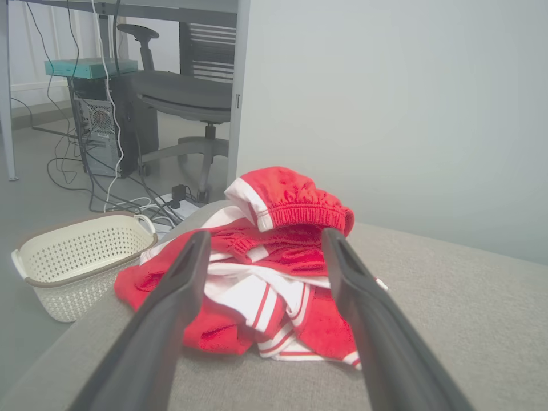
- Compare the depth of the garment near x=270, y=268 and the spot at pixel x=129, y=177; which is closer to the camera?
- The garment near x=270, y=268.
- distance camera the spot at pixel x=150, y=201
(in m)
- 1.217 meters.
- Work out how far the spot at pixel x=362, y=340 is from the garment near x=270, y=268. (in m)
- 0.184 meters.
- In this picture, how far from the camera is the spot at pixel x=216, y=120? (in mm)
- 1089 millimeters.
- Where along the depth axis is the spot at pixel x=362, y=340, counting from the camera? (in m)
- 0.072 meters.
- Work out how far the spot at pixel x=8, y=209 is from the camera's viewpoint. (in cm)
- 105.0 centimeters.
